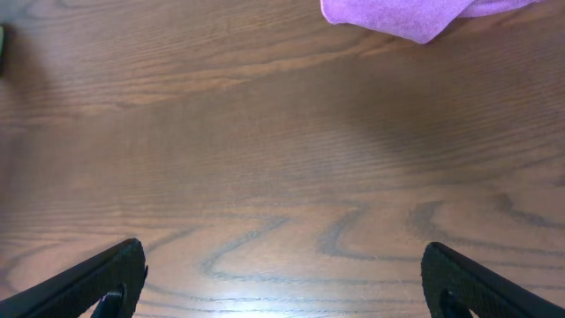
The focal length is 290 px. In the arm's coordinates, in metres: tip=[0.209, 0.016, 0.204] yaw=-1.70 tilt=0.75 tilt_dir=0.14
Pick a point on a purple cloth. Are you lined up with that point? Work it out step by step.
Purple cloth: pixel (412, 18)
Going straight down, the gripper lands at: (331, 249)
Offset right in the picture ≈ 0.097 m
Offset up in the picture ≈ 0.224 m
Picture right, in the arm's axes = (cos(yaw), sin(yaw)) = (cos(-1.70), sin(-1.70)) = (-0.129, -0.992)
Picture up, in the arm's axes = (-sin(yaw), cos(yaw)) = (0.992, -0.129)
Move = offset right × picture right + offset up × picture up = 0.097 × (-0.129, -0.992) + 0.224 × (0.992, -0.129) = (0.210, -0.125) m
New position = tip + move = (0.209, 0.016) + (0.210, -0.125) = (0.419, -0.109) m
Distance to move = √(0.210² + (-0.125)²) = 0.244 m
Lined up (within 0.02 m)? 0.244 ≥ 0.02, so no
